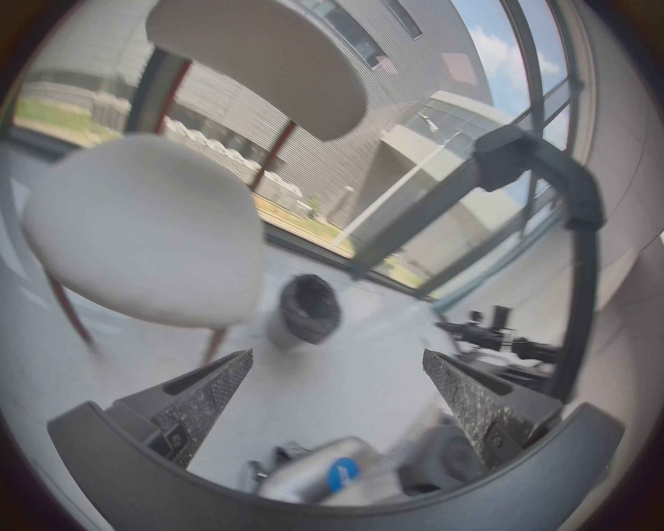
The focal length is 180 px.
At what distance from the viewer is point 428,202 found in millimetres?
1103

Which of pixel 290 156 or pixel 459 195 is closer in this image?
pixel 290 156

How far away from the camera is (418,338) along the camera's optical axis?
168.4cm

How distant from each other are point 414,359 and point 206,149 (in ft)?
6.424

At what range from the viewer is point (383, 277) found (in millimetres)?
1845

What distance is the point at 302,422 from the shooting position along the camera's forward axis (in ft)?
1.685

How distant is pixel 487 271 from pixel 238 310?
3403 mm

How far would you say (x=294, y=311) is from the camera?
1.715 feet

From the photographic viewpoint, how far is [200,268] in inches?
7.39

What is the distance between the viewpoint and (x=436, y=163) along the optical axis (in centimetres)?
97.1

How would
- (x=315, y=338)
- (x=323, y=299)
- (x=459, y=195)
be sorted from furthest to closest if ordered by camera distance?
1. (x=459, y=195)
2. (x=323, y=299)
3. (x=315, y=338)

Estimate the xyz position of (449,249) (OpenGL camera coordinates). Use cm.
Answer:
(139.1, 19.2, -190.2)

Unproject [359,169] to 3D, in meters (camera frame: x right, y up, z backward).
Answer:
(0.147, 0.521, -0.893)

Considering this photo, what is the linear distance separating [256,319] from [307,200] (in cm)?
65.9

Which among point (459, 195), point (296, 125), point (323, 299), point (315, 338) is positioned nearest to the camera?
point (296, 125)

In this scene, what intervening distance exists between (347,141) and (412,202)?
0.668 meters

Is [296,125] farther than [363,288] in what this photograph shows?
No

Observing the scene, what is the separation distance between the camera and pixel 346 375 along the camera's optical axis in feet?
2.598

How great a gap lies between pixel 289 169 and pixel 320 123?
55.1cm

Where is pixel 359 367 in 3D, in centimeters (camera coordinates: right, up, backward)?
(15.2, -55.2, -89.5)

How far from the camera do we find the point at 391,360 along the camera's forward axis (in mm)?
1132

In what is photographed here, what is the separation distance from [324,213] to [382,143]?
508 mm
